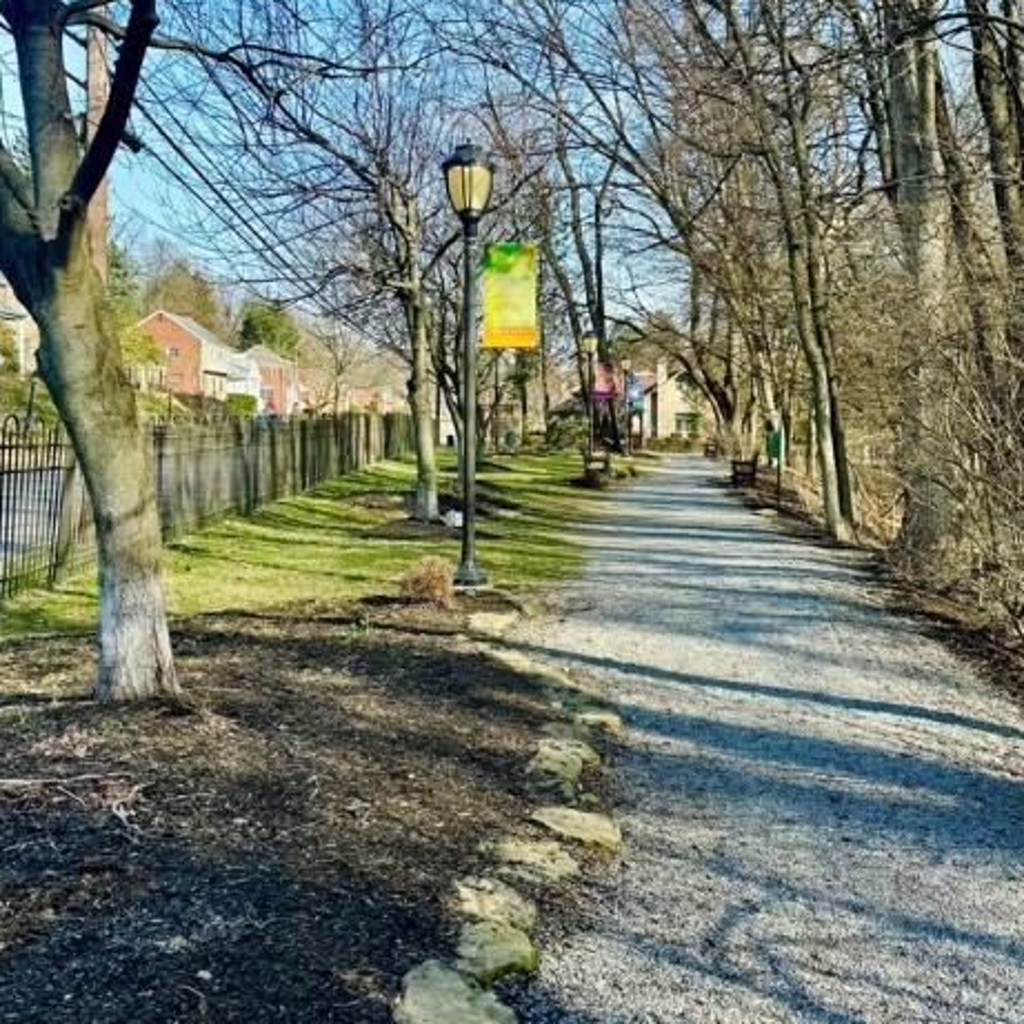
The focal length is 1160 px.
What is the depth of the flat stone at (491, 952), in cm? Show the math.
Endpoints: (455, 951), (537, 952)
True size ≈ 22.7 cm
Size in pixels = √((537 - 455)² + (952 - 951)²) = 82 px
Distance = focal length · true size / size in pixels = 1160 · 22.7 / 82 = 321.1 cm
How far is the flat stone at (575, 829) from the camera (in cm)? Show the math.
Endpoints: (529, 817), (621, 837)
True size ≈ 35.4 cm
Size in pixels = √((621 - 529)² + (837 - 817)²) = 94 px
Distance = focal length · true size / size in pixels = 1160 · 35.4 / 94 = 436.9 cm
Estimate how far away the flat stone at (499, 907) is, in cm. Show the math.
Endpoints: (453, 894), (536, 911)
True size ≈ 26.1 cm
Size in pixels = √((536 - 453)² + (911 - 894)²) = 85 px
Distance = focal length · true size / size in pixels = 1160 · 26.1 / 85 = 356.2 cm
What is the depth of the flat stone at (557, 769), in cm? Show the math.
Endpoints: (525, 768), (597, 768)
True size ≈ 31.3 cm
Size in pixels = 597 - 525 = 72 px
Distance = focal length · true size / size in pixels = 1160 · 31.3 / 72 = 504.3 cm
